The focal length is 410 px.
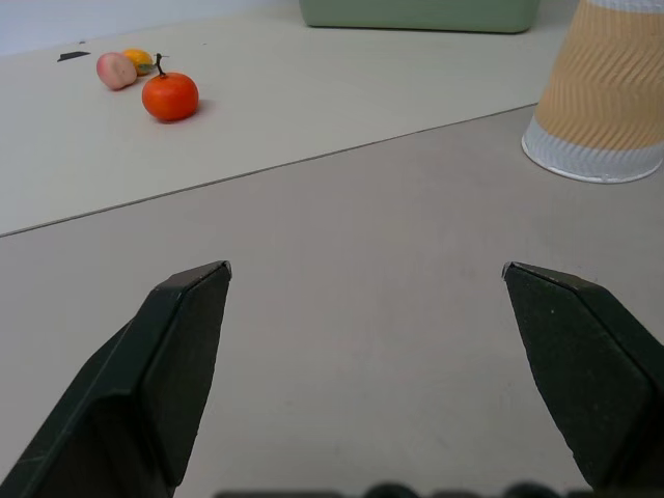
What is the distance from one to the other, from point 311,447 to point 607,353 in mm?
96

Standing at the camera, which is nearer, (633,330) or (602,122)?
(633,330)

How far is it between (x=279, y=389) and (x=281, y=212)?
0.107 m

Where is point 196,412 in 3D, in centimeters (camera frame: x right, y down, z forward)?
(-2.5, 2.9, 7.5)

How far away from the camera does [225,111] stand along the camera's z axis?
326mm

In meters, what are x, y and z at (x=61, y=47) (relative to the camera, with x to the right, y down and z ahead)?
(-0.336, -0.256, 0.503)

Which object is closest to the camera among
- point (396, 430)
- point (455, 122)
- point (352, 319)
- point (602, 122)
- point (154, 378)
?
point (154, 378)

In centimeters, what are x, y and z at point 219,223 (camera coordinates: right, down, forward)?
(-6.1, -1.6, 22.5)

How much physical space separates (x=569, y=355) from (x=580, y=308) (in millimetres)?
10

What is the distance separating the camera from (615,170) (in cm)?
21.8

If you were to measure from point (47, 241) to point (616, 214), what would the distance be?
30.6 cm

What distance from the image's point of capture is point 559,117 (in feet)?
0.720

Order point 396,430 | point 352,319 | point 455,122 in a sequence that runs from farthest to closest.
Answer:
1. point 455,122
2. point 352,319
3. point 396,430

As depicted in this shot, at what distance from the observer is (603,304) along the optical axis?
0.072 m

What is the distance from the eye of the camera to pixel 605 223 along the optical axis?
201 mm

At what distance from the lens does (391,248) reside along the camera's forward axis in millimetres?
200

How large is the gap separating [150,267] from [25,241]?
0.089 meters

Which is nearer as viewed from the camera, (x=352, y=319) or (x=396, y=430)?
(x=396, y=430)

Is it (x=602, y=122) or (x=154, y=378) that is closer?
(x=154, y=378)

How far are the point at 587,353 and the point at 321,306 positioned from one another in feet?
0.388

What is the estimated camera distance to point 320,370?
155mm

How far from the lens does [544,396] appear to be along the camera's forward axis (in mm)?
85

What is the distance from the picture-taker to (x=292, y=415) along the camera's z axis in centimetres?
14.0
